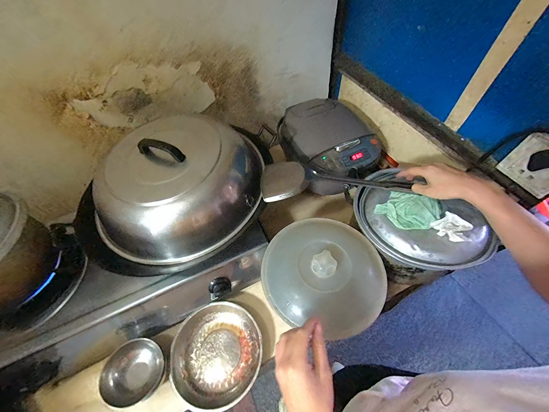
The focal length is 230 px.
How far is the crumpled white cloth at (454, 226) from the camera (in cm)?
45.2
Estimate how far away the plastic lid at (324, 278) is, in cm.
46.4
